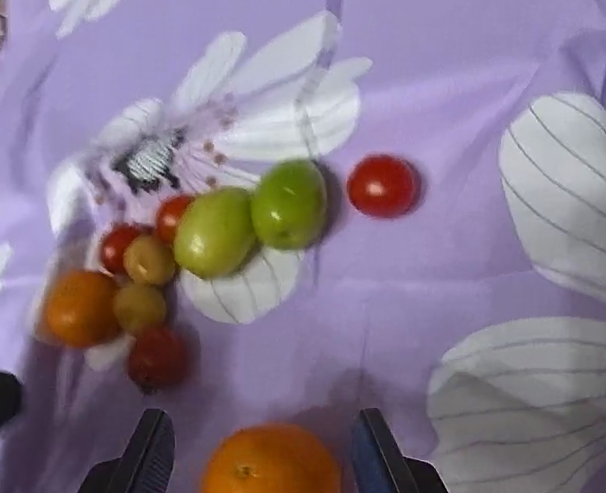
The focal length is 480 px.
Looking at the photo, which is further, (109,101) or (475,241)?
(109,101)

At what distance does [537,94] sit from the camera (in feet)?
0.535

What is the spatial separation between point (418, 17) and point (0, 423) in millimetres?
272

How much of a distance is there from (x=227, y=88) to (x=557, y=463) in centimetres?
25.9

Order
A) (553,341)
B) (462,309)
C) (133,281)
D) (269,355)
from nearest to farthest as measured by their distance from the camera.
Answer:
1. (553,341)
2. (462,309)
3. (269,355)
4. (133,281)

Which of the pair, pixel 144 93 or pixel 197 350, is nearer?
pixel 197 350

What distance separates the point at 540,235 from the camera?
15.0cm

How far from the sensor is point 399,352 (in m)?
0.171

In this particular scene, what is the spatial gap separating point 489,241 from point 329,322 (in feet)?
0.230

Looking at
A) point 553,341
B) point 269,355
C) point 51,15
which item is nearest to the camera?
point 553,341

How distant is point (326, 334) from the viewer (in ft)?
0.619

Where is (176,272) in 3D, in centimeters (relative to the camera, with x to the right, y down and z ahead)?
(-6.4, 1.3, 23.9)

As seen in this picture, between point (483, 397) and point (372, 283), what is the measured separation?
65 millimetres

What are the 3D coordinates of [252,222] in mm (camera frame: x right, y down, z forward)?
(-22, -11, 210)

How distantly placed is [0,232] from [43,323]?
0.573 ft

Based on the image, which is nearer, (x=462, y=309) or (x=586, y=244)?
(x=586, y=244)

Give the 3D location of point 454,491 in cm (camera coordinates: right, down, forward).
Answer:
(5.1, 7.8, 13.6)

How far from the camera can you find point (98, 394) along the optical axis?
22.1cm

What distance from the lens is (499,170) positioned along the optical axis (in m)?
0.171

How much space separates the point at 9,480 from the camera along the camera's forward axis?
7.48 inches

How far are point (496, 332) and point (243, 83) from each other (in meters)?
0.204

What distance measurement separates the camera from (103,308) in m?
0.222

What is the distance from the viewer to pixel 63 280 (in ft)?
0.751
